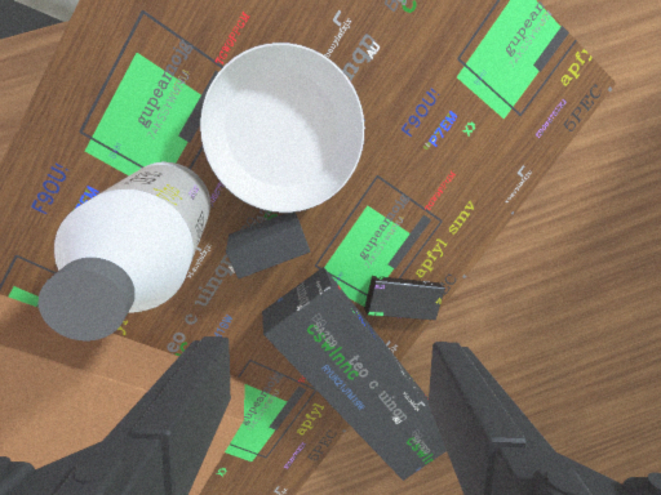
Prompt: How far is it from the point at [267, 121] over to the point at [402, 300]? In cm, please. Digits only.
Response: 19

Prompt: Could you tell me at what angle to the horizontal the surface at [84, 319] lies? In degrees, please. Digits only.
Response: 0

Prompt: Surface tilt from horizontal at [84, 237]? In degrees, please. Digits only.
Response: 62

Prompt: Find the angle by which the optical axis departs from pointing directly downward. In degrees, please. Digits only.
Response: 22

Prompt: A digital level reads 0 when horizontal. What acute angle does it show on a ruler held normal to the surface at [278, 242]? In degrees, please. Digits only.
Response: 89

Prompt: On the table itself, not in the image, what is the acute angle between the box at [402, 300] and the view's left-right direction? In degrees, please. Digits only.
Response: 11

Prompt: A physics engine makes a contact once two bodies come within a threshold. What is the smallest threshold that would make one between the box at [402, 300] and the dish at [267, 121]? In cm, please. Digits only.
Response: 9

